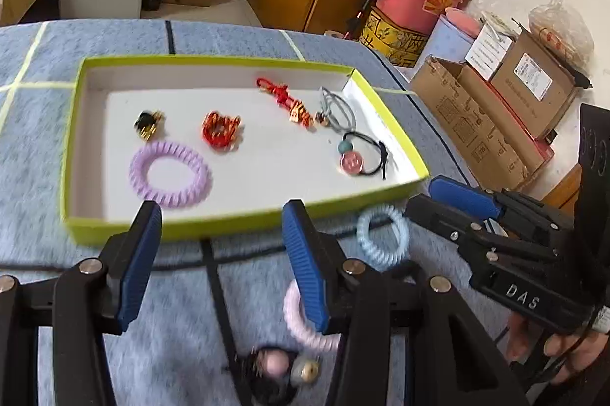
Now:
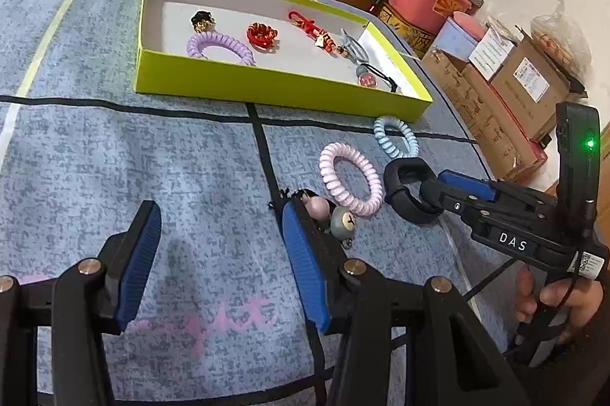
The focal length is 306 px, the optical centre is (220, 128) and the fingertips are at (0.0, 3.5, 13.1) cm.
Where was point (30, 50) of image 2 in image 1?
out of view
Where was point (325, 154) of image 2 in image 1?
[289, 295]
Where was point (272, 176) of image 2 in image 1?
[228, 330]
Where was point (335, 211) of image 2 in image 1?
[295, 362]
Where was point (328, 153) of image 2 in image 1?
[292, 294]
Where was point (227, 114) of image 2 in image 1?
[177, 260]
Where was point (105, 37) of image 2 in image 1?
[41, 166]
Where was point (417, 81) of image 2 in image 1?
[411, 147]
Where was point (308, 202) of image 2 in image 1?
[263, 364]
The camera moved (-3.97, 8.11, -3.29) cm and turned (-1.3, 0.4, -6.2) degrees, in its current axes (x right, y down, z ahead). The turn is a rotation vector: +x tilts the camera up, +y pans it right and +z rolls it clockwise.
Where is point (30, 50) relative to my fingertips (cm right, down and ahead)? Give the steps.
In image 1: out of view, so can't triangulate
Depth ≈ 19.0 cm
Right of the camera ≈ -14.1 cm
Down from the camera ≈ -5.8 cm
From the fingertips = (right, down, depth) − fingertips = (-14.1, -5.8, 19.0) − (0.0, 3.5, 13.1) = (-14.1, -9.3, 5.9) cm
If I closed now, would that point be between the fingertips? no
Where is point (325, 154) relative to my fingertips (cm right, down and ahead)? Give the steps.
In image 1: (289, 295)
Lens distortion: too large to triangulate
Depth ≈ 19.4 cm
Right of the camera ≈ 6.9 cm
Down from the camera ≈ 1.7 cm
From the fingertips = (right, down, depth) − fingertips = (6.9, 1.7, 19.4) − (0.0, 3.5, 13.1) = (6.9, -1.8, 6.3) cm
If I closed now, would that point be between the fingertips? no
